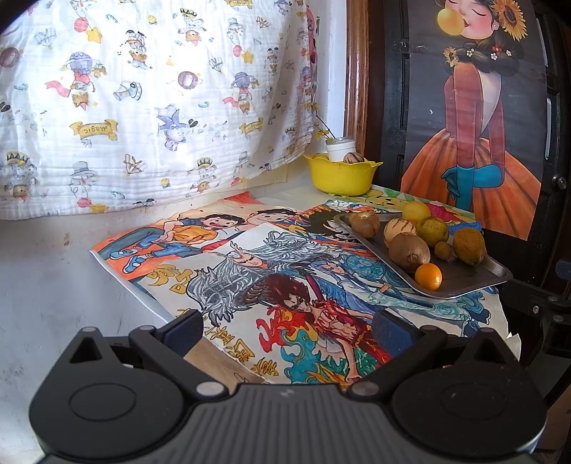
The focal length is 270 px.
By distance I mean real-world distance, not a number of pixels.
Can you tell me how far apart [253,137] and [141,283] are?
37.6 centimetres

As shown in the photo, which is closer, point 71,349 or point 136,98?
point 71,349

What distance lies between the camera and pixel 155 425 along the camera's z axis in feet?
0.137

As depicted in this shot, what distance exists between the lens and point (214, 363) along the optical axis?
0.170 meters

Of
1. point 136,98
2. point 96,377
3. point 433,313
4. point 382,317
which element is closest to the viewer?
point 96,377

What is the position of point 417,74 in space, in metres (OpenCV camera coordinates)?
(0.490, -0.657, 0.758)

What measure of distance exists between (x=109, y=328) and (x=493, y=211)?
1.205 meters

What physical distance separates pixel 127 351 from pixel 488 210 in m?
1.107

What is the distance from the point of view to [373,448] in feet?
0.127

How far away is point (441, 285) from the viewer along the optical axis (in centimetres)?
28.7

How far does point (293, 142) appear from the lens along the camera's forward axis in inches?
25.27

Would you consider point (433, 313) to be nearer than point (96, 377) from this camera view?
No

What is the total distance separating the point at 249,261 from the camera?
0.327m

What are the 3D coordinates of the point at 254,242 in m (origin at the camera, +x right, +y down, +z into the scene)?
(-0.046, -0.007, 0.373)

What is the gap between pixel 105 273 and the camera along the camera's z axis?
0.351m

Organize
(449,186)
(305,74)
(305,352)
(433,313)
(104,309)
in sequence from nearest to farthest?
1. (305,352)
2. (433,313)
3. (104,309)
4. (305,74)
5. (449,186)

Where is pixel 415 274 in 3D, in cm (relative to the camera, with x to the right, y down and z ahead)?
(14.8, 3.1, 28.1)

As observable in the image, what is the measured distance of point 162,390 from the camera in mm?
54

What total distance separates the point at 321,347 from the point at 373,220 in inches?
10.43

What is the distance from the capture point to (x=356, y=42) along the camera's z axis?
2.114 feet

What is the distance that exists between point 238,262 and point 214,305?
0.336ft

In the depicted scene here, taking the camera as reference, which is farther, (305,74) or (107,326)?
(305,74)

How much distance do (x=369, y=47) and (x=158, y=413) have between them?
95.7 centimetres
